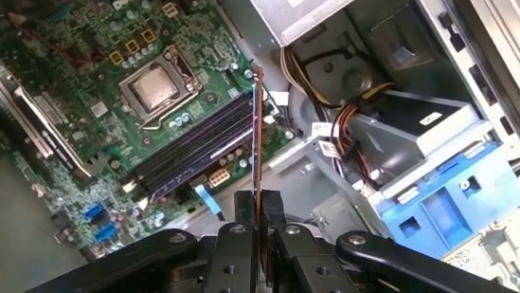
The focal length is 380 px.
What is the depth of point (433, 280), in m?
0.089
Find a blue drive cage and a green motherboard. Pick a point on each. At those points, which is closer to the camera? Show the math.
Blue drive cage: at (470, 191), depth ≈ 22.7 cm
Green motherboard: at (137, 61), depth ≈ 35.7 cm
Comparison: 22.7 < 35.7
Closer to the camera: blue drive cage
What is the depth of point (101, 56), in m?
0.352
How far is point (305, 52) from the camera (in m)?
0.372
